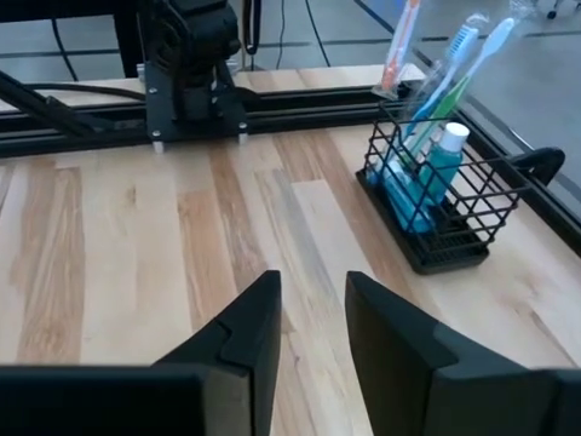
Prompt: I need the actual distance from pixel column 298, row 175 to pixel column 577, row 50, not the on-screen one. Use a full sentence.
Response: Going straight from pixel column 298, row 175 to pixel column 577, row 50 covers 395.2 cm.

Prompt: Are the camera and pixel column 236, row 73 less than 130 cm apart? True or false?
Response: true

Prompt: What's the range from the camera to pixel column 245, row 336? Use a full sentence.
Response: The scene depth at pixel column 245, row 336 is 6.8 cm.

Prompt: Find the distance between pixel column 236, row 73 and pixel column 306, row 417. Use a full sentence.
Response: The real-world distance between pixel column 236, row 73 and pixel column 306, row 417 is approximately 52.7 cm.

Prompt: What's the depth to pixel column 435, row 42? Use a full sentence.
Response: Pixel column 435, row 42 is at a depth of 314.9 cm.

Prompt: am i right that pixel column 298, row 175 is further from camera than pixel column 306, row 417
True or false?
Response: true

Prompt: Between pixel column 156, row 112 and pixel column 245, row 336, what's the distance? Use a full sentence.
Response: From pixel column 156, row 112 to pixel column 245, row 336 it is 48.6 cm.

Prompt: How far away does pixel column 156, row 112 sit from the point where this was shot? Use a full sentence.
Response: From the lens, pixel column 156, row 112 is about 49.7 cm away.

